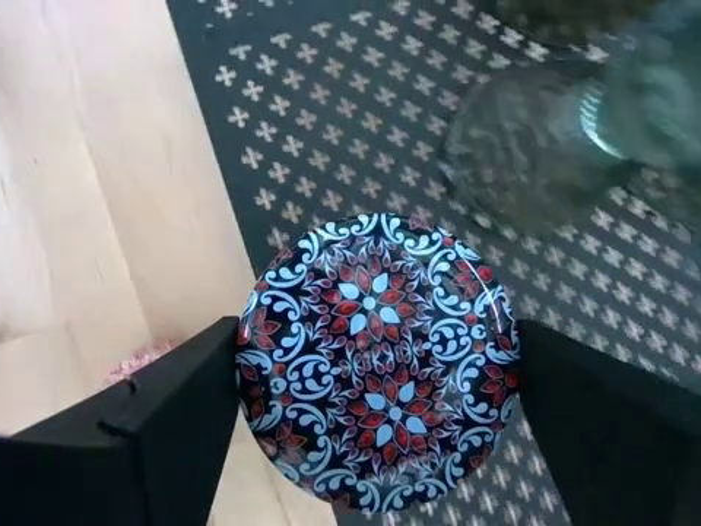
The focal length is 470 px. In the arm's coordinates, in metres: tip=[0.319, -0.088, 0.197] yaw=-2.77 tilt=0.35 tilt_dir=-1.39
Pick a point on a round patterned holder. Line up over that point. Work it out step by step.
Round patterned holder: pixel (376, 358)
Spot straight below the gripper: (384, 340)
Error right in the image ≈ -0.004 m
Error up in the image ≈ -0.002 m
Image right, in the arm's axes = (cos(yaw), sin(yaw)) = (cos(-2.77), sin(-2.77)) = (-0.932, -0.363)
Image up, in the arm's axes = (-sin(yaw), cos(yaw)) = (0.363, -0.932)
Move = error right × image right + error up × image up = -0.004 × (-0.932, -0.363) + (-0.002) × (0.363, -0.932) = (0.003, 0.003) m
Target = tip + move = (0.319, -0.088) + (0.003, 0.003) = (0.322, -0.085) m
Length of the move = √(0.003² + 0.003²) = 0.004 m
Lined up to begin with (within 0.02 m)? 0.004 < 0.02, so yes
